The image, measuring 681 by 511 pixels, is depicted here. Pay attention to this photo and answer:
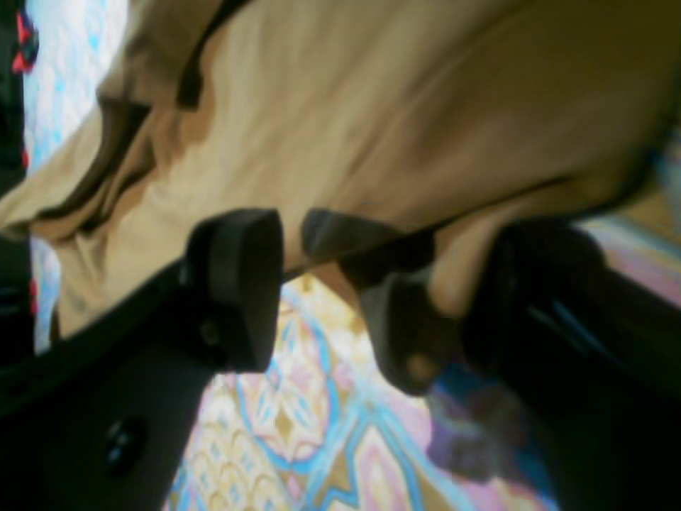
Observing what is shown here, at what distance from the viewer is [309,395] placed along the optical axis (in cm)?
15.5

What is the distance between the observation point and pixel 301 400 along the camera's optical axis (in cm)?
15.9

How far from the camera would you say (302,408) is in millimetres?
158

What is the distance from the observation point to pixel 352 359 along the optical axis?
0.136m

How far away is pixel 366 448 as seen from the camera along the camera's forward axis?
134 mm

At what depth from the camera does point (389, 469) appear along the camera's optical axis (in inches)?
5.01

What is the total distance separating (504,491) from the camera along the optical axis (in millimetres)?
99

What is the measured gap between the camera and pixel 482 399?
0.324 ft

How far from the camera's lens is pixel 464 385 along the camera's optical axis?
99 millimetres

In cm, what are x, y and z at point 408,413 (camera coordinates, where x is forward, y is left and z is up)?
(12.0, -2.1, -4.9)
